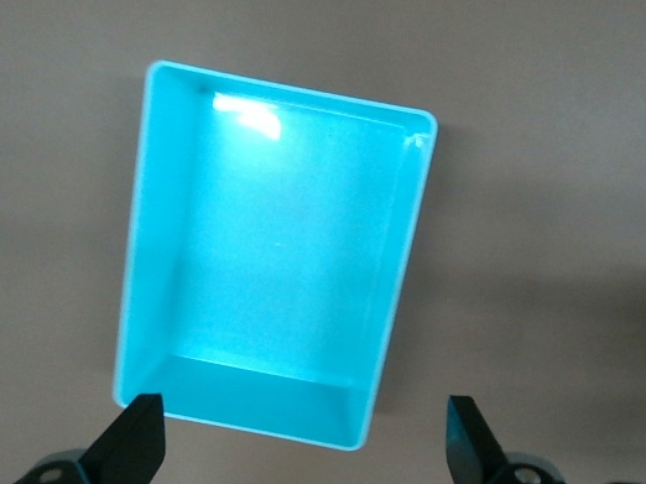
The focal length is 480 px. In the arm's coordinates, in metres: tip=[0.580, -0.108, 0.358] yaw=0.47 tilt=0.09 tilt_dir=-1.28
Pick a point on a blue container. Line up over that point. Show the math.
Blue container: at (277, 193)
Going straight down, the gripper lands at: (331, 241)
Gap right in the picture: about -0.056 m
Gap up in the picture: about 0.053 m
Picture right, in the arm's axes = (cos(yaw), sin(yaw)) = (cos(0.47), sin(0.47)) = (0.892, 0.453)
Picture up, in the arm's axes = (-sin(yaw), cos(yaw)) = (-0.453, 0.892)
Move = gap right * picture right + gap up * picture up = -0.056 * (0.892, 0.453) + 0.053 * (-0.453, 0.892) = (-0.074, 0.022) m
Goal = tip + move = (0.580, -0.108) + (-0.074, 0.022) = (0.506, -0.086) m
Distance to move = sqrt((-0.074)^2 + 0.022^2) = 0.077 m
Lined up before moving (within 0.02 m)? 0.077 >= 0.02, so no
